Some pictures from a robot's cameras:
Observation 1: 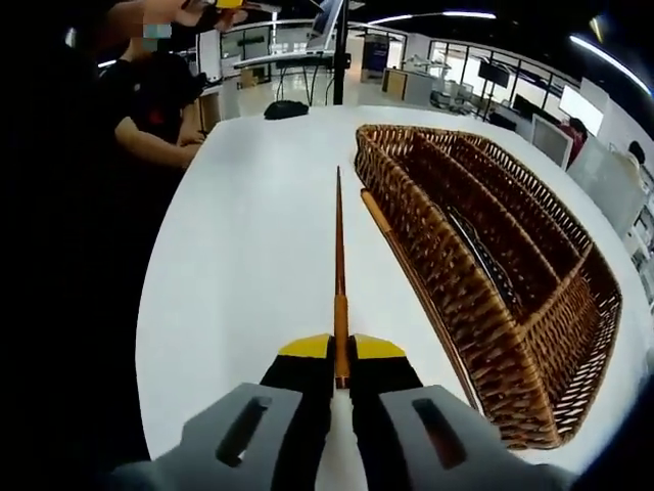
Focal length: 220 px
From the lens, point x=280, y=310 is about 129 millimeters away.
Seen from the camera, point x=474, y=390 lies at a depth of 94 millimeters.
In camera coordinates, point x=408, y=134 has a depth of 252 millimeters.
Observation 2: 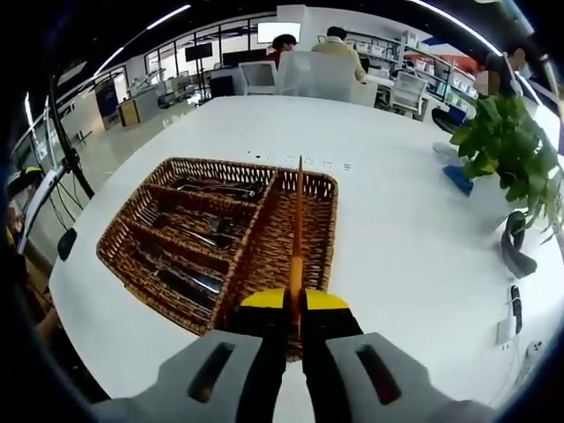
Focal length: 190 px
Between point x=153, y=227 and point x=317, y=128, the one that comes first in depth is point x=153, y=227.
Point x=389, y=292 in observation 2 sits 211 millimeters from the camera.
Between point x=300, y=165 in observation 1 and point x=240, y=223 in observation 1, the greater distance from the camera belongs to point x=300, y=165 in observation 1.
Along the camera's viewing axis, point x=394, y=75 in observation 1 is 3891 millimeters out.
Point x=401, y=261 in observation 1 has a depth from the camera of 165 millimeters.
